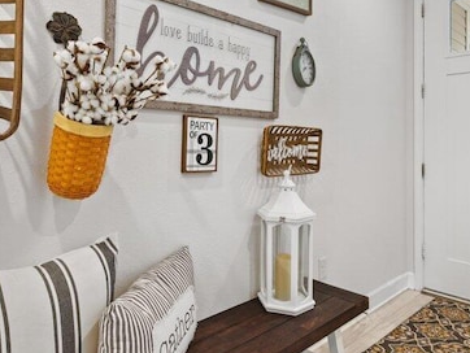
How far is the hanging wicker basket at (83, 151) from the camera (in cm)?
111.6
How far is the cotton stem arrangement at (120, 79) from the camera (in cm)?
106.3
